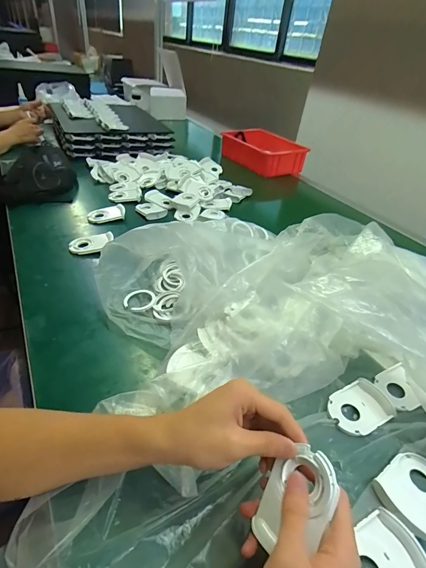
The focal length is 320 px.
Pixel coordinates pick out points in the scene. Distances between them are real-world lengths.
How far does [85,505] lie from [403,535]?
11.59 inches

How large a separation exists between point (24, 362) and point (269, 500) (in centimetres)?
113.9

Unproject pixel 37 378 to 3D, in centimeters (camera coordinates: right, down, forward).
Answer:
(-22.1, 11.9, 39.6)

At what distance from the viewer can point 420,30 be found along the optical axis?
1470 mm

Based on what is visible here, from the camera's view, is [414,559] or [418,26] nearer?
[414,559]

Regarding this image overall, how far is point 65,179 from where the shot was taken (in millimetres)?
820

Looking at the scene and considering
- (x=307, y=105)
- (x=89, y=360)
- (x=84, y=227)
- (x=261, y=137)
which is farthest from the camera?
(x=307, y=105)

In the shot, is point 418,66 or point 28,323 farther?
point 418,66

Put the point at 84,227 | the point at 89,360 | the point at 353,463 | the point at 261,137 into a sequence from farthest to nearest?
1. the point at 261,137
2. the point at 84,227
3. the point at 89,360
4. the point at 353,463

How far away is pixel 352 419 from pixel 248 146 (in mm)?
1082

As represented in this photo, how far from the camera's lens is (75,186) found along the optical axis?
2.788 feet

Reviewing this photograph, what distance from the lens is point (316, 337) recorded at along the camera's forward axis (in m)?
0.399

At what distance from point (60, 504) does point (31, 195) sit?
27.74 inches

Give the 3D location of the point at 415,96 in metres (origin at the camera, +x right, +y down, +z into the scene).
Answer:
(1.096, -1.012, 1.707)

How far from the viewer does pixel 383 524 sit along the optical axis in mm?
302

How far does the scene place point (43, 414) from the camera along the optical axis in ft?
1.003

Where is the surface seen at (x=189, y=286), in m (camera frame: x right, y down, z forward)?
(-0.035, 0.004, 0.471)

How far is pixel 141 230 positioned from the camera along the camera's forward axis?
0.498m

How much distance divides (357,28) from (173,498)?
1.839 metres

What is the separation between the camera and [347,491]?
327mm

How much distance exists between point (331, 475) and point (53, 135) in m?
1.354

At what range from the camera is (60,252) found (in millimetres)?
621

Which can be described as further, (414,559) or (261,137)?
(261,137)
